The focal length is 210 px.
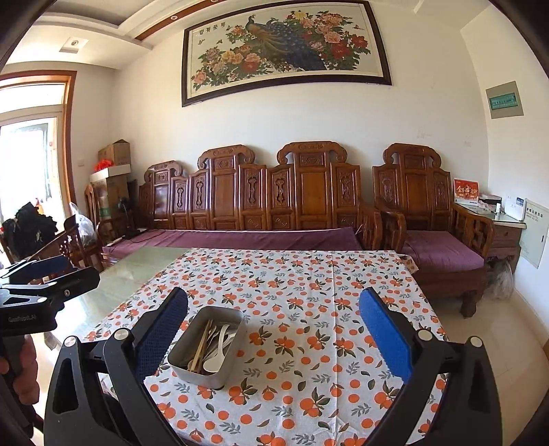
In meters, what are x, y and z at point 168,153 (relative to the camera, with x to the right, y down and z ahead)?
(-1.023, -0.758, 1.781)

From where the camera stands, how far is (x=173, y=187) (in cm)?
180.1

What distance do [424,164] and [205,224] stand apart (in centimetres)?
185.7

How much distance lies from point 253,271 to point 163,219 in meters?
1.474

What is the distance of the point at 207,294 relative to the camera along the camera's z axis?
65.3 cm

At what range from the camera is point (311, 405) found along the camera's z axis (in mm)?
281

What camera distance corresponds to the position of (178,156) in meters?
1.765

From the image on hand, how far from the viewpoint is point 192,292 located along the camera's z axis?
0.663 meters

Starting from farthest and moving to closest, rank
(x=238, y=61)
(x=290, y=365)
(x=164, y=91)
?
(x=164, y=91) → (x=238, y=61) → (x=290, y=365)

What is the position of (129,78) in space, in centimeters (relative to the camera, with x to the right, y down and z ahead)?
(-174.5, -185.6, 158.4)

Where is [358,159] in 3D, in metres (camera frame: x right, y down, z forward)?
(0.638, -0.542, 1.439)

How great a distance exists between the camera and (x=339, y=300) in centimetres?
57.6

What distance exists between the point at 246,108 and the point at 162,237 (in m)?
1.270

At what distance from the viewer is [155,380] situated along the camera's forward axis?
0.319m

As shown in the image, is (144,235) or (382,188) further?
(144,235)

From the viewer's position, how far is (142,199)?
75.23 inches

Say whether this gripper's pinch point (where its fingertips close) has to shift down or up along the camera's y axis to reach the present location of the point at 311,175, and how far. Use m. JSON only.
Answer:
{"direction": "up", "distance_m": 0.451}

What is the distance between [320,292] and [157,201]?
1862 mm

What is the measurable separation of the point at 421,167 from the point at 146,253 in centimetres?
194.5

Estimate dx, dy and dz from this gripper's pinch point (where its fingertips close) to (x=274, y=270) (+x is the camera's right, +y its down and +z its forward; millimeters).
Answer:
(3, 109, 649)

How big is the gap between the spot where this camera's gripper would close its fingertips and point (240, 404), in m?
0.330

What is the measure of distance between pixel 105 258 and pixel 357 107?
97.37 inches

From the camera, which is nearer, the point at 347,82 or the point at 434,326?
the point at 434,326

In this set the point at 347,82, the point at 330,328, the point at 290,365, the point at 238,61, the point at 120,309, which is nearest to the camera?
the point at 290,365

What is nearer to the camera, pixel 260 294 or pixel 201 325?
pixel 201 325

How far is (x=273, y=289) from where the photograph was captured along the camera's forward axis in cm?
66.2

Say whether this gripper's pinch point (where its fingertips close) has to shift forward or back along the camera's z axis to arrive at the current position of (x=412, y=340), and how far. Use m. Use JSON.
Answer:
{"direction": "back", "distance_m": 0.066}
